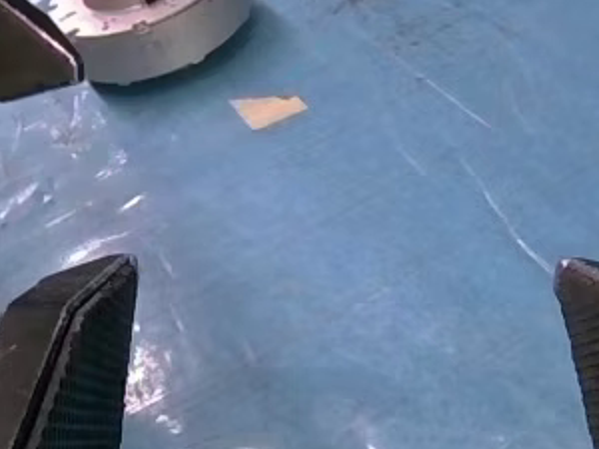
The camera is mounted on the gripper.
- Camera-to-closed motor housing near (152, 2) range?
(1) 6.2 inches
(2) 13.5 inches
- (2)
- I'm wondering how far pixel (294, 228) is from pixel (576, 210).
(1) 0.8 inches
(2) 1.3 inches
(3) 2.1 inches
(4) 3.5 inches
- (4)
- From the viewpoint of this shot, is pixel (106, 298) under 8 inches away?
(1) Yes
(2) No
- (1)
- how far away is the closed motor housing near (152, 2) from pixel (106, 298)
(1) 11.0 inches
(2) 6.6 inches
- (1)
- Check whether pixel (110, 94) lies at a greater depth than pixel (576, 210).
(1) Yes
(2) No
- (1)
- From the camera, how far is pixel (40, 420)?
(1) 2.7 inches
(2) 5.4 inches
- (1)
